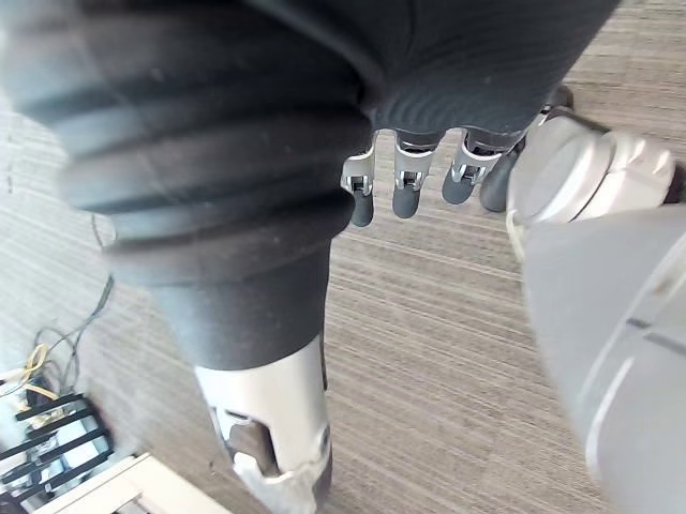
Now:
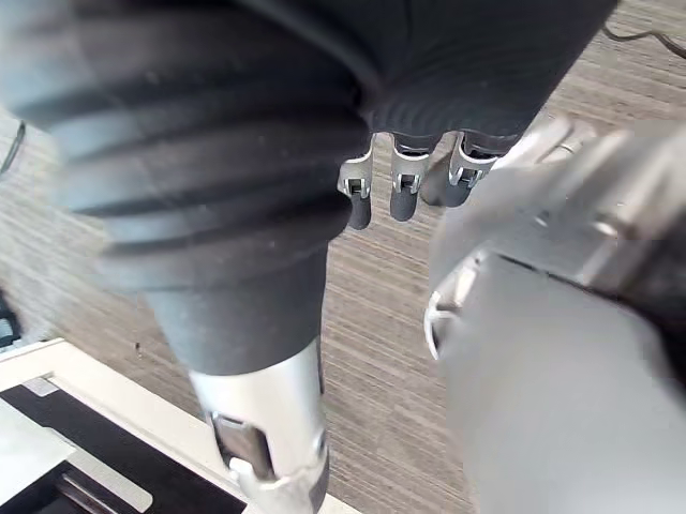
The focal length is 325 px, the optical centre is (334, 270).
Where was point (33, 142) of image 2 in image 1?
[120, 286]
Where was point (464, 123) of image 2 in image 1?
on the gripper
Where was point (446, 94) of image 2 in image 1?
on the gripper
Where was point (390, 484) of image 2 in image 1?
out of view
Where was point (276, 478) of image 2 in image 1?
on the gripper
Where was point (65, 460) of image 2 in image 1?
out of view
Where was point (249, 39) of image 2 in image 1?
on the gripper
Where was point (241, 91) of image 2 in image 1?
on the gripper
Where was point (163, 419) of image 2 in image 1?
out of view
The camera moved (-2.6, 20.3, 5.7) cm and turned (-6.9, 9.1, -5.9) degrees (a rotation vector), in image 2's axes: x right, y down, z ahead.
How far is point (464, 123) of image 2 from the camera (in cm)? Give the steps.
Same point in image 1: it moves with the camera, so can't triangulate
Depth by eye ~ 8.6 cm
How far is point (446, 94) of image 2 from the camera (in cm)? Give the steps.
Same point in image 1: it moves with the camera, so can't triangulate
Depth by eye ~ 7.2 cm
